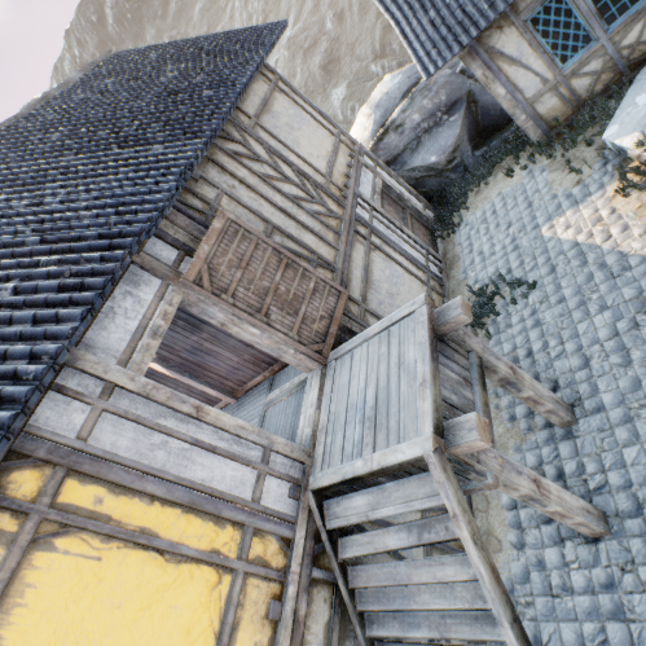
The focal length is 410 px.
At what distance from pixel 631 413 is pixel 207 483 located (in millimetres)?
5161

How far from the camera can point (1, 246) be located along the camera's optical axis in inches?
180

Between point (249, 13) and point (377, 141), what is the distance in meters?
61.2

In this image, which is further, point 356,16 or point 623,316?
point 356,16

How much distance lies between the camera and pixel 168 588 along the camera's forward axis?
360cm

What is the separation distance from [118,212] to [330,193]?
4.48 metres

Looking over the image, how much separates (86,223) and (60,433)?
7.21 feet

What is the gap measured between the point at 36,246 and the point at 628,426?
7.25 m

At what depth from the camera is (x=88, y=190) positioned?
16.5ft

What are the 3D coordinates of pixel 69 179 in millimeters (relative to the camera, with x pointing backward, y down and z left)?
(-5373, -1880, 3288)

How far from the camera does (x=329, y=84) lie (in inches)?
1460

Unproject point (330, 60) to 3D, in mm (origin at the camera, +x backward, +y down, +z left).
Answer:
(-37565, -24671, -759)

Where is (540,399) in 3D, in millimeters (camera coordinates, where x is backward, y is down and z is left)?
(-5356, 976, -2824)

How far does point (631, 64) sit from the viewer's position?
7610 millimetres

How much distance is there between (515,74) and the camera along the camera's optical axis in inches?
316

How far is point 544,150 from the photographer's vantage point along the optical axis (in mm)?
8643

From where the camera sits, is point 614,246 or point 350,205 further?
point 350,205

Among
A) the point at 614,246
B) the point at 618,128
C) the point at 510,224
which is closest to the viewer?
the point at 614,246

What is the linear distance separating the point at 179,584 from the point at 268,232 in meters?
4.54

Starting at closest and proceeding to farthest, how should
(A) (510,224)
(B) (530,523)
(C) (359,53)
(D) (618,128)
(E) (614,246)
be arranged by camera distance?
(B) (530,523) → (E) (614,246) → (D) (618,128) → (A) (510,224) → (C) (359,53)

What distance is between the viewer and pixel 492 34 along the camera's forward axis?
7568 mm

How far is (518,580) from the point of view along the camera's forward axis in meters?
5.42

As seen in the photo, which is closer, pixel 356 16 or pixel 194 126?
pixel 194 126
